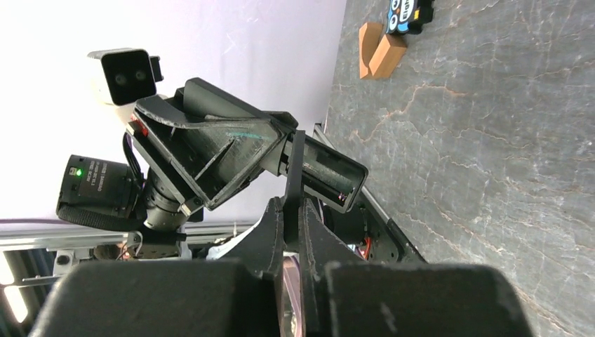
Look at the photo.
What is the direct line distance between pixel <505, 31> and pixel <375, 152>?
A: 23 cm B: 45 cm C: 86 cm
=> A
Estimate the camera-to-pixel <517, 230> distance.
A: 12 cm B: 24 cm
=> B
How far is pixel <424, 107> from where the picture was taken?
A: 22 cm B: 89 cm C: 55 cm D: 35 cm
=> D
